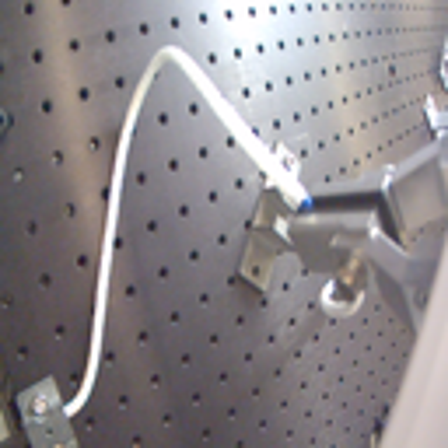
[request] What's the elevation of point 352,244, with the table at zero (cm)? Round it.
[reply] about 16cm
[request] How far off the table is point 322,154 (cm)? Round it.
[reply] about 0cm
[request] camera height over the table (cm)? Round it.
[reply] about 22cm
